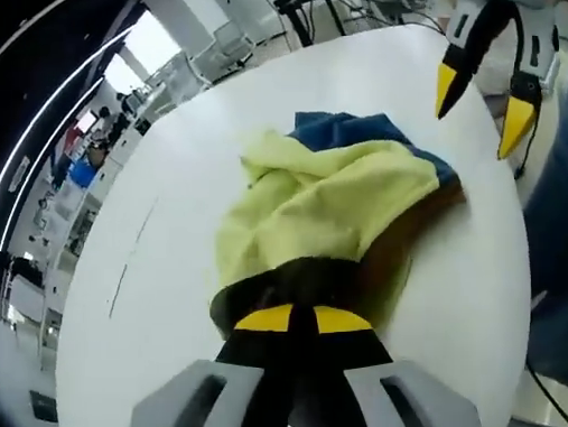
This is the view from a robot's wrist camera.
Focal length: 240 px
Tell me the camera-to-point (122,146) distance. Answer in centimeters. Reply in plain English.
187.3cm from the camera.
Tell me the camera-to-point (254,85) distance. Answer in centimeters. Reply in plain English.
50.8cm from the camera.
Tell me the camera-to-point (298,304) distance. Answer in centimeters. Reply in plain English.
12.1cm from the camera.
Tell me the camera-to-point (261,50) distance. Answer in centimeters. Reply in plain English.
373.7cm from the camera.
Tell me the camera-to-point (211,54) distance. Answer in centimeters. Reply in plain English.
286.4cm from the camera.
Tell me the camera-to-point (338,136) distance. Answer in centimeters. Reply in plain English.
21.5cm from the camera.
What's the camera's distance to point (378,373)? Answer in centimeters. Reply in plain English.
Maybe 5.4cm.
